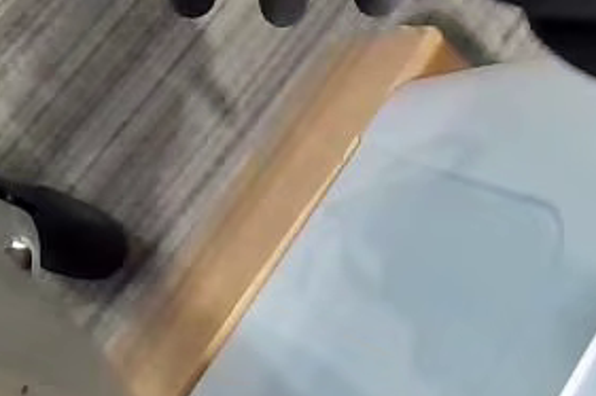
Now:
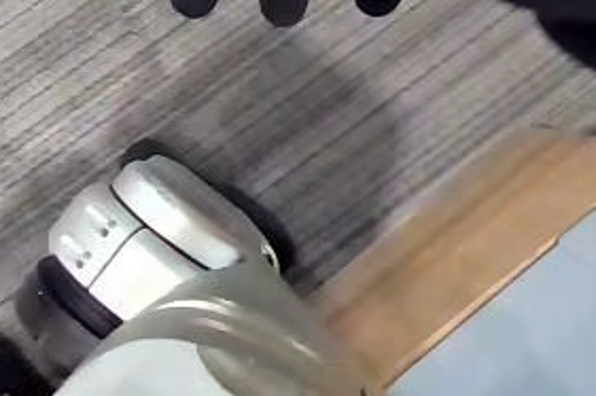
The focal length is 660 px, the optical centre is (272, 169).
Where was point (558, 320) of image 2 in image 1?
[367, 218]
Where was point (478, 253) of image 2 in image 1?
[299, 175]
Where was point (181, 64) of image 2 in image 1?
out of view
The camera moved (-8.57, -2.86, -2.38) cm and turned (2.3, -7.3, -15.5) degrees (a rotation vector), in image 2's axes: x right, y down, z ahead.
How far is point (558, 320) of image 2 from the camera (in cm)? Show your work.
Match in image 1: (367, 218)
Lens distortion: small
Corrected for the turn = (367, 218) rotated by (-2.3, 7.3, 15.5) degrees = (434, 282)
Disparity in x = 434 - 558 = -124 px
Pixels from centre = 434 - 272 = 162 px
Depth = (focal length * move right - pixels from centre * move ahead) / disparity = (660 * (-8.57) - 162 * (-2.38)) / (-124) = (-5656.2 - (-385.56)) / (-124) = -5270.64 / (-124) = 42.5 cm
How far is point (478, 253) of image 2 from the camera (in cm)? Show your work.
Match in image 1: (299, 175)
Lens distortion: small
Corrected for the turn = (299, 175) rotated by (-2.3, 7.3, 15.5) degrees = (377, 220)
Disparity in x = 377 - 478 = -101 px
Pixels from centre = 377 - 272 = 105 px
Depth = (focal length * move right - pixels from centre * move ahead) / disparity = (660 * (-8.57) - 105 * (-2.38)) / (-101) = (-5656.2 - (-249.9)) / (-101) = -5406.3 / (-101) = 53.5 cm
